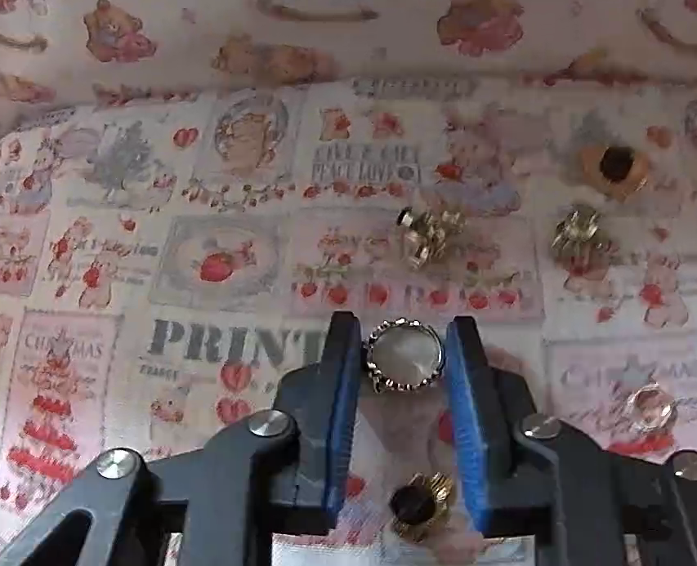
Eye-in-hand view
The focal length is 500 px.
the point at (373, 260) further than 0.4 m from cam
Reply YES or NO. NO
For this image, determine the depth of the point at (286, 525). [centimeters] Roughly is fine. about 7 cm
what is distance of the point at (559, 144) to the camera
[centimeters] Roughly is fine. about 15 cm
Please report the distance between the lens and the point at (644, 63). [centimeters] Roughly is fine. about 15 cm
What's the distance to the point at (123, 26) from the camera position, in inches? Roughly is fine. about 6 in
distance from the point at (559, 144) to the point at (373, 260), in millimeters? about 74 mm
